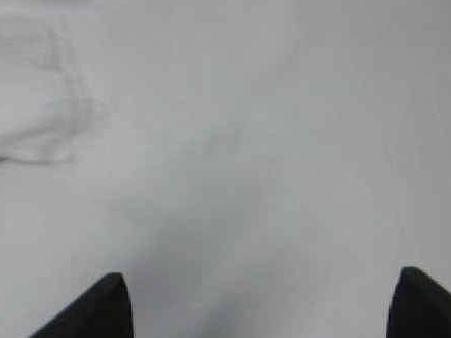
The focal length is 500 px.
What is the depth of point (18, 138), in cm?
29.2
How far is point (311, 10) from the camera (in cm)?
34.7
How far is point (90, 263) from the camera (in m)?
0.32
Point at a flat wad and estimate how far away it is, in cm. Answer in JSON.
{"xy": [11, 89], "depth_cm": 28.6}
